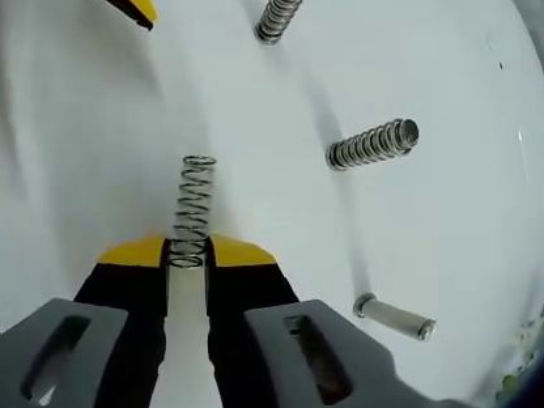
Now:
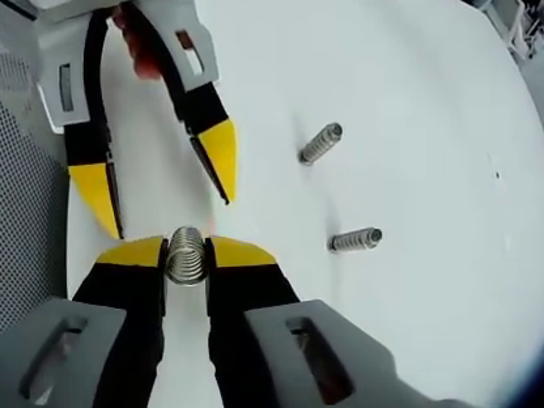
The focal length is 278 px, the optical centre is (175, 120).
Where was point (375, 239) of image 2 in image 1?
[411, 140]
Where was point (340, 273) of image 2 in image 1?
[352, 200]
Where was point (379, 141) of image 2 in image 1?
[367, 13]
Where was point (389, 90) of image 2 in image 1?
out of view
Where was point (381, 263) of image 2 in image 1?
[403, 177]
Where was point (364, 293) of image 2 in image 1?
[387, 224]
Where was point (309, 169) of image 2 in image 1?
[275, 47]
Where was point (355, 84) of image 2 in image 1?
out of view
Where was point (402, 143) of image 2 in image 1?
[395, 17]
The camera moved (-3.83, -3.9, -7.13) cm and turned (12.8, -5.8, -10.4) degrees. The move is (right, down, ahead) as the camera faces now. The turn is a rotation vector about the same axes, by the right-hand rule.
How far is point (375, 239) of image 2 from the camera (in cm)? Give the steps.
Match in image 1: (411, 140)
Lens distortion: too large to triangulate
Depth ≈ 13.6 cm
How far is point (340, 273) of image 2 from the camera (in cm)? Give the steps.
Match in image 1: (352, 200)
Lens distortion: too large to triangulate
Depth ≈ 17.5 cm
